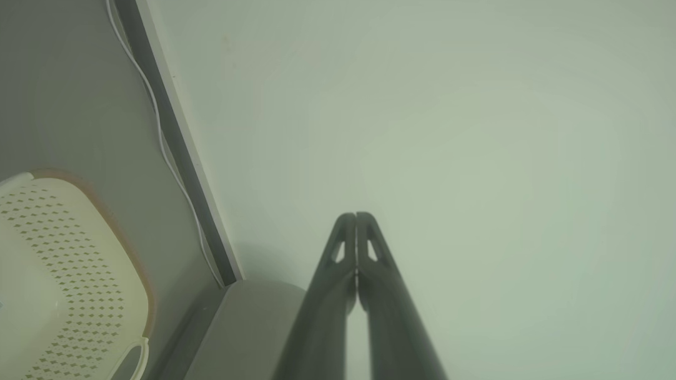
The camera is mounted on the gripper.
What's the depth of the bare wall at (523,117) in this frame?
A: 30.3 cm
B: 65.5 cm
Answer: B
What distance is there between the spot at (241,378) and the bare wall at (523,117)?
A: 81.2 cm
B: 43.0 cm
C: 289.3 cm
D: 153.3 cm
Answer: A
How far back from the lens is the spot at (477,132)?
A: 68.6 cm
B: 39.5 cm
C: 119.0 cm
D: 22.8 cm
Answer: A
